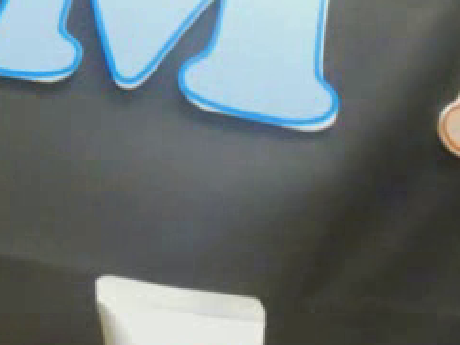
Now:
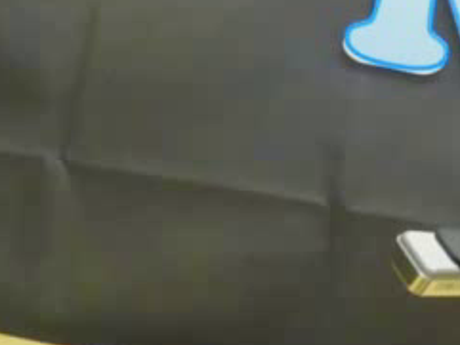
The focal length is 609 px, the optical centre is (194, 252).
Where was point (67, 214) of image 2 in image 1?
out of view
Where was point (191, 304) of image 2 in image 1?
out of view
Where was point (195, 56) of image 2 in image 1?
out of view
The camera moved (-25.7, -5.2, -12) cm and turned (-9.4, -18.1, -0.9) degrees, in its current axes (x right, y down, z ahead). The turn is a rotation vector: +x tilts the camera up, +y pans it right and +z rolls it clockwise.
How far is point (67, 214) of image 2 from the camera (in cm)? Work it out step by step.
Match in image 1: out of view, so can't triangulate
Estimated depth ≈ 78.7 cm
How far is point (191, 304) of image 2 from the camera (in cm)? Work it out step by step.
Match in image 1: out of view, so can't triangulate
Estimated depth ≈ 81.4 cm
